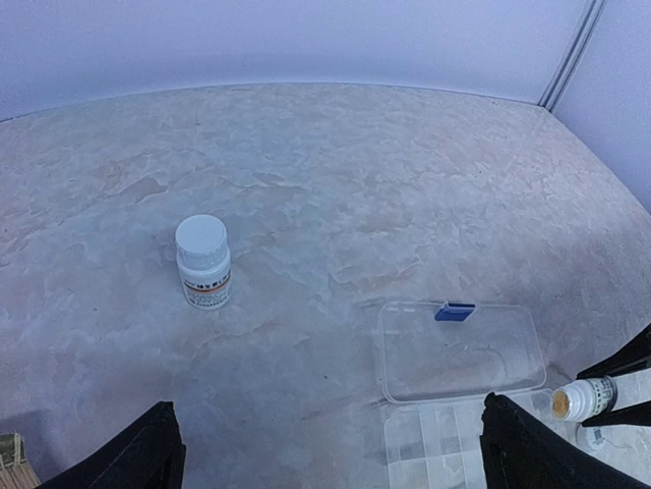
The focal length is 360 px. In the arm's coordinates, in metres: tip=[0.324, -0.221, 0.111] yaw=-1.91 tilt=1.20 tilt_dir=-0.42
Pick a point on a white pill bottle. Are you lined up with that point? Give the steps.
White pill bottle: pixel (201, 243)
Where the gripper would land if it went straight down: (293, 466)
Error right in the picture: about -0.059 m
Error up in the picture: about 0.101 m
Picture right, in the arm's axes = (cos(yaw), sin(yaw)) = (cos(-1.91), sin(-1.91)) = (-0.333, -0.943)
Picture up, in the arm's axes = (-sin(yaw), cos(yaw)) = (0.943, -0.333)
Move = error right * picture right + error up * picture up = -0.059 * (-0.333, -0.943) + 0.101 * (0.943, -0.333) = (0.115, 0.022) m
New position = tip + move = (0.324, -0.221) + (0.115, 0.022) = (0.439, -0.199) m
Length of the move = sqrt(0.115^2 + 0.022^2) = 0.117 m
Lined up (within 0.02 m)? 0.117 >= 0.02, so no
